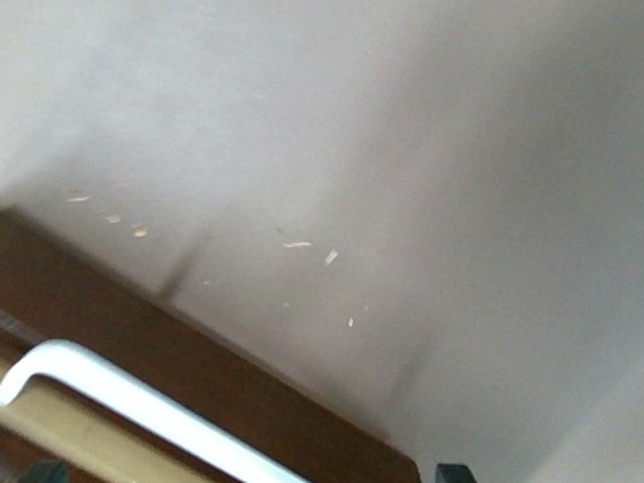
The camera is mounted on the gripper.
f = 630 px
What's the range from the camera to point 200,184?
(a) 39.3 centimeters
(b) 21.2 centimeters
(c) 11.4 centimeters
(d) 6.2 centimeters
a
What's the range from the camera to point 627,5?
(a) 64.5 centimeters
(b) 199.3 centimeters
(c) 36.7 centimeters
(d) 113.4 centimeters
c
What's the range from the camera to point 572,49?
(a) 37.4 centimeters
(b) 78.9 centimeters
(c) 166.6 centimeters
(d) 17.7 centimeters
a
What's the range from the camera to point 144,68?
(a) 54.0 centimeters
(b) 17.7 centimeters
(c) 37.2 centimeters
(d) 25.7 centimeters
c
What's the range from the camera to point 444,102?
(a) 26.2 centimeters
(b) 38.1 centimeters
b
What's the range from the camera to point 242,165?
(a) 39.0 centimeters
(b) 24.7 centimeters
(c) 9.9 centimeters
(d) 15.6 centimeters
a
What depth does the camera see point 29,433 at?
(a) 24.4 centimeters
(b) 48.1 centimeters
a
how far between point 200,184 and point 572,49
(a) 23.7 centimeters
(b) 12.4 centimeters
a
